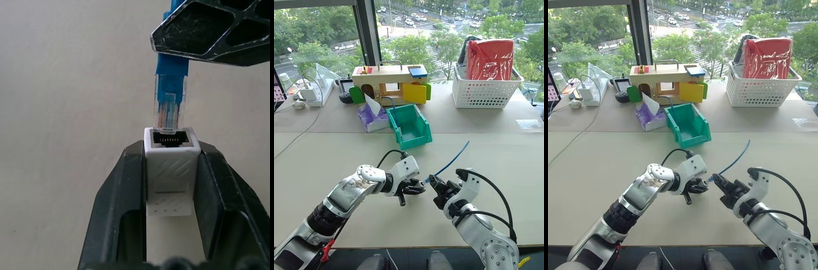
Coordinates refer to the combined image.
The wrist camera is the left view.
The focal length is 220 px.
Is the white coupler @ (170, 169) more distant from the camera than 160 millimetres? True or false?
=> False
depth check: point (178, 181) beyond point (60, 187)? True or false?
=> False
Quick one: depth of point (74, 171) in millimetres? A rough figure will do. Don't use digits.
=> One hundred seventeen millimetres
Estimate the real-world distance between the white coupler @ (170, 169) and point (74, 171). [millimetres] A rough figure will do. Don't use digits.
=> Fifty-nine millimetres
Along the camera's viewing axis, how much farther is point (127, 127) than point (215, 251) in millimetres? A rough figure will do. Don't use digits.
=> Sixty-three millimetres
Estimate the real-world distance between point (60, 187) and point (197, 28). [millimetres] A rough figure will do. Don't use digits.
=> Ninety-five millimetres
